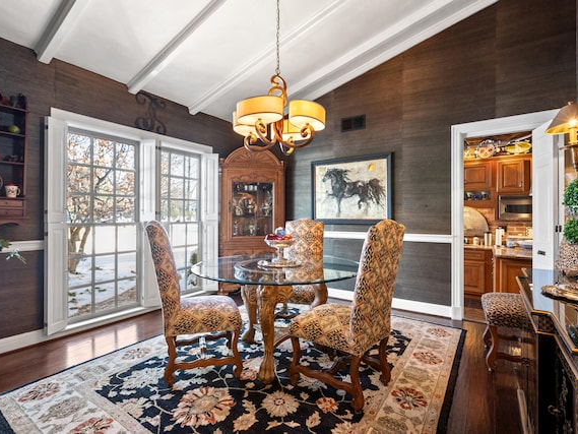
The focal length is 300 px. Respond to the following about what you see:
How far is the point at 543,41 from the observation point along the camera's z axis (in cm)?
322

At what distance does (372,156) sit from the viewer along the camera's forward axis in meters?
4.25

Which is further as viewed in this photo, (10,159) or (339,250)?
(339,250)

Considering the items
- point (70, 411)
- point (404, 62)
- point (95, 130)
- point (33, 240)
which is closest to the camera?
point (70, 411)

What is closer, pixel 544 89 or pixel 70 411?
pixel 70 411

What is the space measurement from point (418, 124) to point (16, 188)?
4326mm

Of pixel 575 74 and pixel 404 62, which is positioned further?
pixel 404 62

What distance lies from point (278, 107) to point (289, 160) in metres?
2.97

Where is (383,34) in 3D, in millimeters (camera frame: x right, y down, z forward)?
(1141, -2216, 3719)

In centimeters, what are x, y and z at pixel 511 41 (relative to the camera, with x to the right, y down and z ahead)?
(243, -192, 339)

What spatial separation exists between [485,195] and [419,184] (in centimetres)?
191

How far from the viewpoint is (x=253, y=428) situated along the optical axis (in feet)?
5.61

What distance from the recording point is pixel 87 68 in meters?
3.17

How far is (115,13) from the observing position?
8.58ft

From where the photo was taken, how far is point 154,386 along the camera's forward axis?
211 cm

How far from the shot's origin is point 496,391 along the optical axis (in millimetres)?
2134

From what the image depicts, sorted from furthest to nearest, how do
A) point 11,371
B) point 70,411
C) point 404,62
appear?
point 404,62 → point 11,371 → point 70,411

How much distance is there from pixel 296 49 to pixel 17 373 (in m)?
4.14

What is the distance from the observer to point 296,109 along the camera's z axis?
7.89 ft

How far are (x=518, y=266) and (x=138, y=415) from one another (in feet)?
14.5

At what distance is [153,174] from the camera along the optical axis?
380 centimetres

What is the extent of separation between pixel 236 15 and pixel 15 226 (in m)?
2.84

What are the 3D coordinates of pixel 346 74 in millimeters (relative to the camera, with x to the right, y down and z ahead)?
(832, -2053, 4418)
